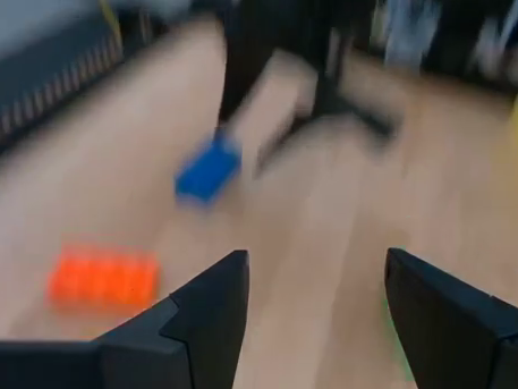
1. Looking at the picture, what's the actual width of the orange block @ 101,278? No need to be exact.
4 cm.
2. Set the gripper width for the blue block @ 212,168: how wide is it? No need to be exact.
4 cm.
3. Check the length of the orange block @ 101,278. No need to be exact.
7 cm.
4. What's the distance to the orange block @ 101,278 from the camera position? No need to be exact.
23 cm.
